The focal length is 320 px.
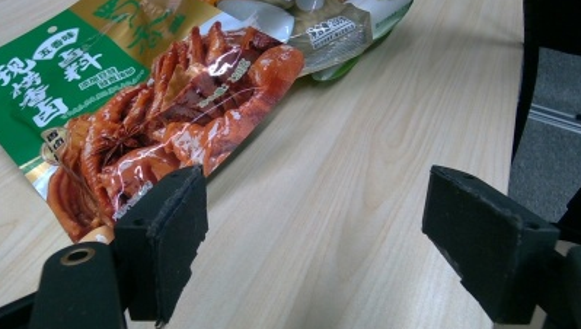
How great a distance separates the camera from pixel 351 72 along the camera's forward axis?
25.2 cm

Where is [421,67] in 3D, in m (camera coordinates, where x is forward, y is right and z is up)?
(0.257, 0.107, 0.079)

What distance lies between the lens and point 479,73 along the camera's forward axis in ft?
0.832

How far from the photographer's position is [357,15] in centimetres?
22.1

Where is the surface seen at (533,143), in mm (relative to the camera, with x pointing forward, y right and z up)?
(1020, 787, 68)

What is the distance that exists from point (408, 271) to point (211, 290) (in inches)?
3.78

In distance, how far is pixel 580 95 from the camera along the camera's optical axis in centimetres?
116.6

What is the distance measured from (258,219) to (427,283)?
0.297ft

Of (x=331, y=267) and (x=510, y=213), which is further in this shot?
(x=331, y=267)

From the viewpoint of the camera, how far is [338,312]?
14.4 cm

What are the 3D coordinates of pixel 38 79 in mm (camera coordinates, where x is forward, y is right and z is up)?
(226, -184, 62)

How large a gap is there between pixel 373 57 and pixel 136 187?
0.680 feet

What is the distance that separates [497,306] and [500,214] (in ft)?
0.068

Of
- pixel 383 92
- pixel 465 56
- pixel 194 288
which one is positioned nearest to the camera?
pixel 194 288

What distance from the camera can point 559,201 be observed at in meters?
0.892

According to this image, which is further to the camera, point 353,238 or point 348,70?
point 348,70

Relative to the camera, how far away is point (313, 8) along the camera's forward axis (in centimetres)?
22.6

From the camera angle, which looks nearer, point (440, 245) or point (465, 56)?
point (440, 245)

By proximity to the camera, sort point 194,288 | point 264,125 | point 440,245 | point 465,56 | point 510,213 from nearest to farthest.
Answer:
point 510,213 → point 440,245 → point 194,288 → point 264,125 → point 465,56

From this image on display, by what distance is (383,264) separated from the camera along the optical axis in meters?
0.158

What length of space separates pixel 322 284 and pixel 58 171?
16.0cm

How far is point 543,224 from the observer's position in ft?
0.214

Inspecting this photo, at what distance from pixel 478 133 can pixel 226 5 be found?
0.205m
